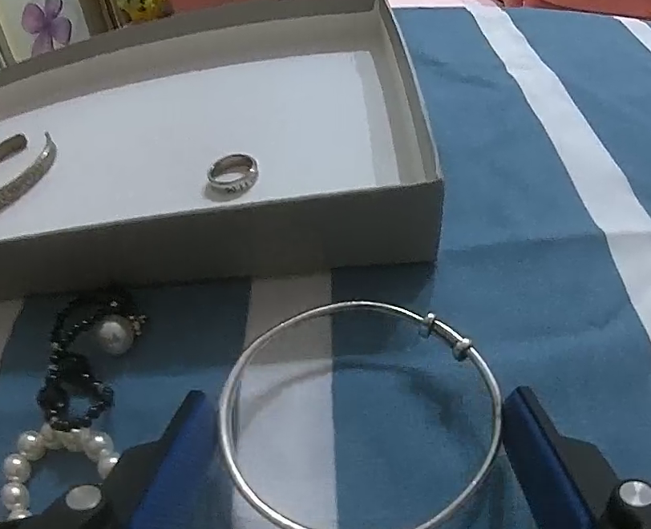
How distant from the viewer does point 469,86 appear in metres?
0.248

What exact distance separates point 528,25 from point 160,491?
35.8 cm

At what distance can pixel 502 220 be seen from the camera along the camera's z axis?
0.177 metres

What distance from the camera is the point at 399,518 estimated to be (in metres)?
0.112

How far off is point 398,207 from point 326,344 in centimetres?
4.7

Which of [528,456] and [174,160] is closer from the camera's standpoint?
[528,456]

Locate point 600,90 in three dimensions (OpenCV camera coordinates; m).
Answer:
(0.156, -0.102, 0.239)

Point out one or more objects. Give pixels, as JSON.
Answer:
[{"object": "small ring", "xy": [233, 175]}, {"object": "thin silver bangle", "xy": [364, 426]}, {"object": "black bead string", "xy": [79, 374]}]

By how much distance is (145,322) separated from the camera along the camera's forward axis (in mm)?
164

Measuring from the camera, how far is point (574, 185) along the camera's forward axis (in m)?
0.186

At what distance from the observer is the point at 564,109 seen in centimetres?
22.6

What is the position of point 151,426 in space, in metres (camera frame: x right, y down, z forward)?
(-0.053, 0.048, 0.137)

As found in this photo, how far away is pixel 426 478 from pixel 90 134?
25.5 cm

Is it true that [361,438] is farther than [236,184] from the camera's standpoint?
No

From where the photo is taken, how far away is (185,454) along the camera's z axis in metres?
0.099

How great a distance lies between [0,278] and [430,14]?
32.2 centimetres

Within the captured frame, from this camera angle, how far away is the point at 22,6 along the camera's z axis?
131.1 cm

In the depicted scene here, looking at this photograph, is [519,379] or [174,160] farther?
[174,160]
